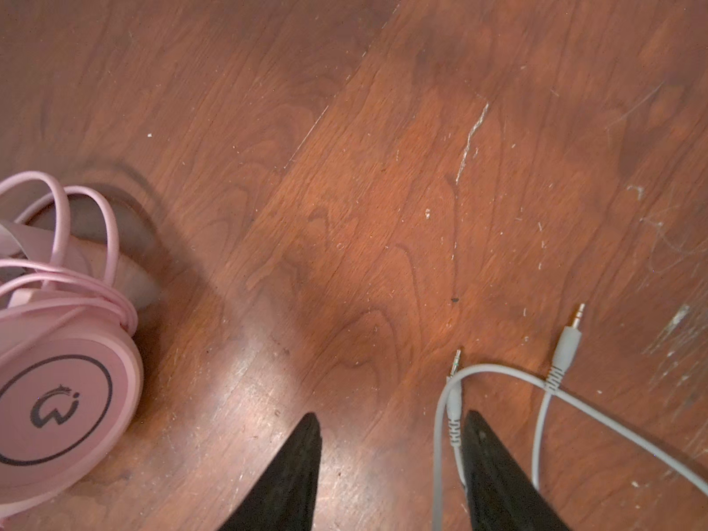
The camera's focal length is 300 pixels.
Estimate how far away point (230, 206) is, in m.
0.222
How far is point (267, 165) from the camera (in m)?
0.219
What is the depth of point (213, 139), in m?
0.233
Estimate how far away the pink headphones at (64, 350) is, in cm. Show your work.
Physical size ≈ 17.7 cm
Edges: (64, 187), (64, 488)
Size in the image = 488 − 187 = 301 px
Distance from the camera = focal length × physical size / size in the image = 300 × 17.7 / 301 = 17.6 cm
